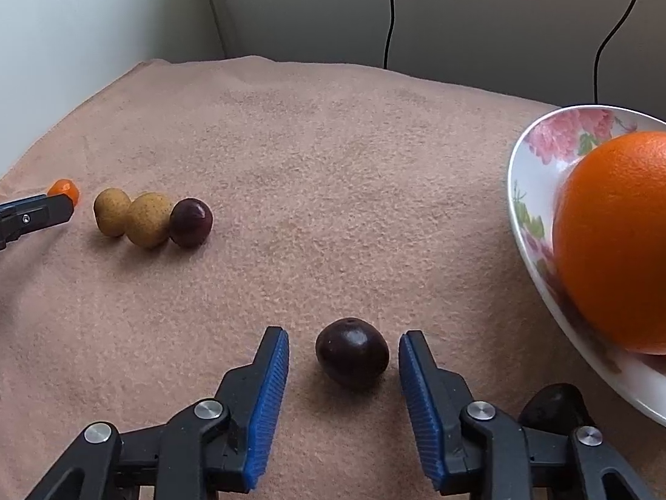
The pink cloth at 352,189 is at a depth of 185 millimeters.
The pink cloth at 352,189 and the dark plum at 352,350 are 93 millimeters apart.
The true width of the dark plum at 352,350 is 24 millimeters.
